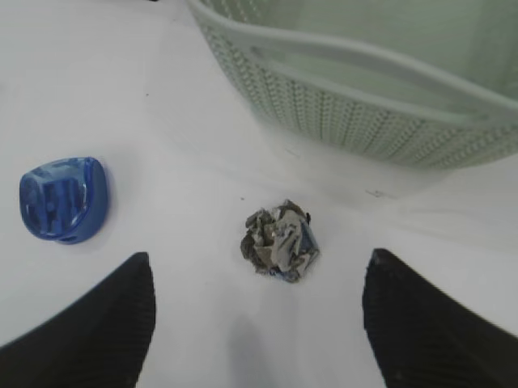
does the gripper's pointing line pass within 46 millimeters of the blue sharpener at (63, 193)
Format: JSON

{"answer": false}

